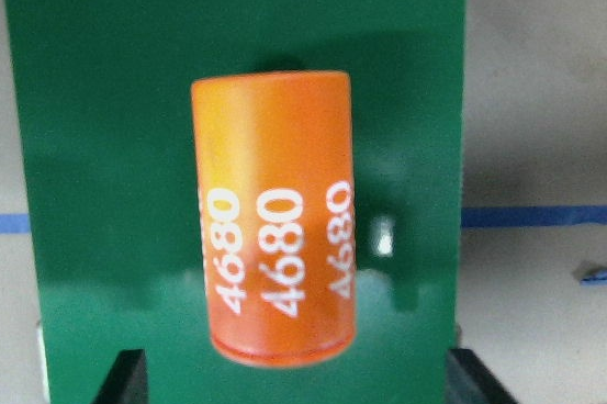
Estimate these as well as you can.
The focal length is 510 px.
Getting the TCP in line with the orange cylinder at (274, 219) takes 0.3 inches left and 1.9 inches up.
